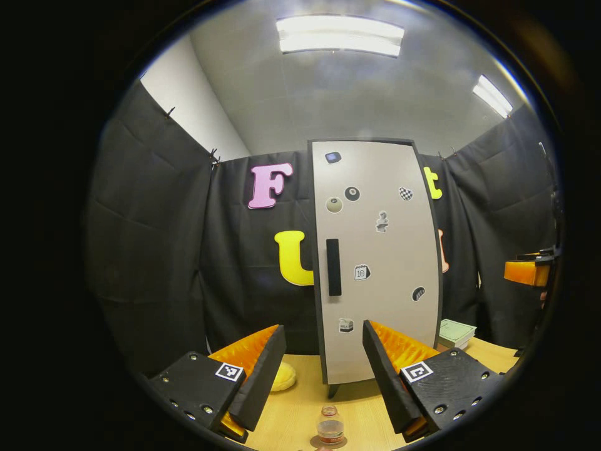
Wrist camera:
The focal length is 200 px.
Input: Compare the depth of point (296, 109) and point (295, 233); which is closer to the camera?
Output: point (295, 233)
Input: In this picture, how far from the camera is point (270, 269) in m?
Output: 1.10
Input: What's the as-the-crow-flies distance from point (275, 176) to point (400, 120) in m?
Output: 2.35
